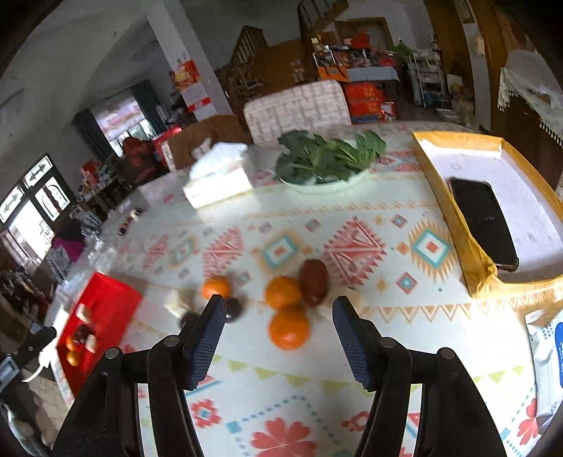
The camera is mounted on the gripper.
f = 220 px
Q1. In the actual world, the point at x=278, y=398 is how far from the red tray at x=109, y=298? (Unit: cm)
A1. ~39.4 cm.

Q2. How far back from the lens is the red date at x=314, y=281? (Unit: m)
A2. ~0.193 m.

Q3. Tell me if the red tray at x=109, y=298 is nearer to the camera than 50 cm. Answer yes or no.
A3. Yes.

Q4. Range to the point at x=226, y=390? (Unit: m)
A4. ~0.166 m.

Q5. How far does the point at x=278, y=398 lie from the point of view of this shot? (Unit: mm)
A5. ~150 mm.

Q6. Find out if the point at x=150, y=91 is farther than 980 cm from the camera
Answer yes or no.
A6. No.

